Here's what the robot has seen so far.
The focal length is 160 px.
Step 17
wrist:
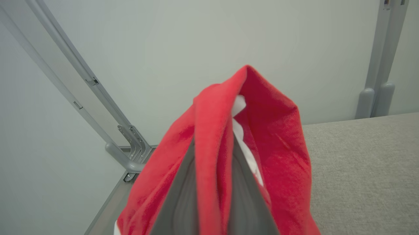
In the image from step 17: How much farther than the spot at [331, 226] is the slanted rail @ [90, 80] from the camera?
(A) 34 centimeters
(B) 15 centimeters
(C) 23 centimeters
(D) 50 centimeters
D

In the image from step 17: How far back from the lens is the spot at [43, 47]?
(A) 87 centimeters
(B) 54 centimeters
B

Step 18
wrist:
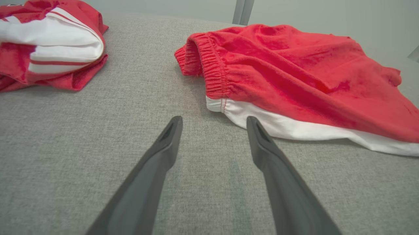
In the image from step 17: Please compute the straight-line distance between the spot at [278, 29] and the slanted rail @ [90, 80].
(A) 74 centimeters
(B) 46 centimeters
A

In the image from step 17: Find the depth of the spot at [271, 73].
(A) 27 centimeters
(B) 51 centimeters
B

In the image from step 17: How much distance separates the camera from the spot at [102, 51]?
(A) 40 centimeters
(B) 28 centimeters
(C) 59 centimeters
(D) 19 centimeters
C

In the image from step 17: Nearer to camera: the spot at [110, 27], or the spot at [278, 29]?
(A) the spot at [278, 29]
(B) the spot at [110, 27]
A

